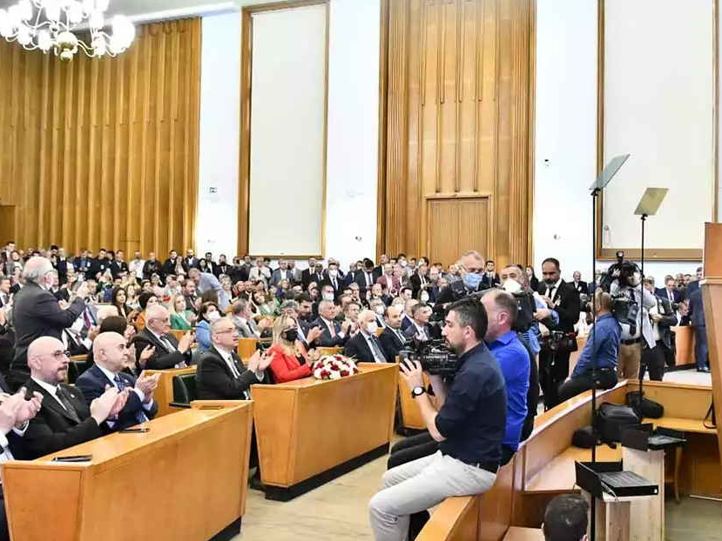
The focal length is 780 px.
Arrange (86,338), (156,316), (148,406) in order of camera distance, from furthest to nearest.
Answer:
(86,338) → (156,316) → (148,406)

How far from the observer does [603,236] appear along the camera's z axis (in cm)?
1316

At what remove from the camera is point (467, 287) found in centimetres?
809

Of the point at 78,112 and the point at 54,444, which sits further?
the point at 78,112

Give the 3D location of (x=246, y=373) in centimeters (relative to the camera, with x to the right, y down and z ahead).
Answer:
(-69, 63, 476)

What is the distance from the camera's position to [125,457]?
3.06 metres

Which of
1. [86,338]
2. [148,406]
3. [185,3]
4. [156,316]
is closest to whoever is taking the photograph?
[148,406]

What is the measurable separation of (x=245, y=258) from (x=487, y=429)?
12.6 metres

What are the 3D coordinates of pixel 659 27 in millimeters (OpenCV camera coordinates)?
(4909, -4002, 12609)

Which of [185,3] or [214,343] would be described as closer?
[214,343]

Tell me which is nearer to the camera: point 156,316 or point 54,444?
point 54,444

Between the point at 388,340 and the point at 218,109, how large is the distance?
10.6 meters

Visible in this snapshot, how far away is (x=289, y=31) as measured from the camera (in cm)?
1571

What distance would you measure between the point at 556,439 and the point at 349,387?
1.55 meters

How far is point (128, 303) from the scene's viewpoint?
9.31 metres

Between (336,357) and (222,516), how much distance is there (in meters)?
1.75

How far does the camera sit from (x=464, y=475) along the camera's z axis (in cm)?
290

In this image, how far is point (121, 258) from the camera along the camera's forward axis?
52.0 ft

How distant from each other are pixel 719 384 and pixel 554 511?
0.70m

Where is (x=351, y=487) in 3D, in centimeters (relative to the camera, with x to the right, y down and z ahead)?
(-6, 141, 506)

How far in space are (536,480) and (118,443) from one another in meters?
2.06

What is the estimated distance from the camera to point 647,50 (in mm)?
12693

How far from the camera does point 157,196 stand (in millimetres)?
17096
